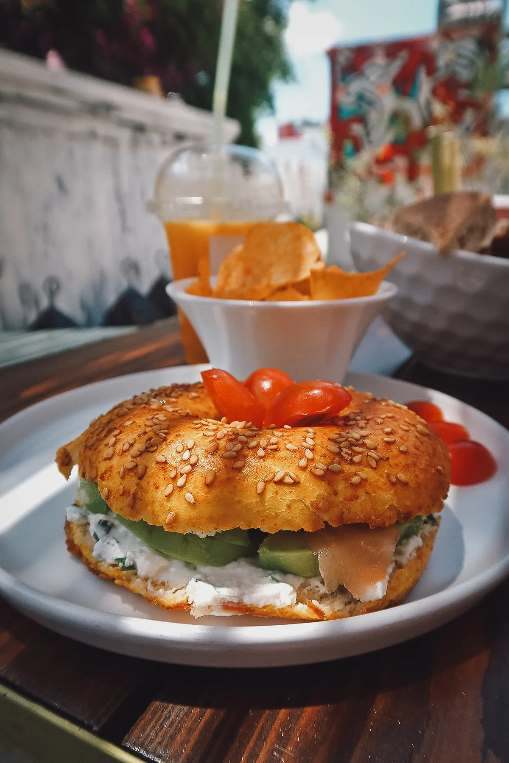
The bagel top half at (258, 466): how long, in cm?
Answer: ~12.1 centimeters
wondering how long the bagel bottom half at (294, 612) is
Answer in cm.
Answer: ~9.9 centimeters
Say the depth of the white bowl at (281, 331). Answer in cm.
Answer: ~31.1 centimeters
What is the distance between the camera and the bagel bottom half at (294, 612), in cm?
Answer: ~19.3 centimeters
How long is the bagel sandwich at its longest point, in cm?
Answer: ~10.9 centimeters
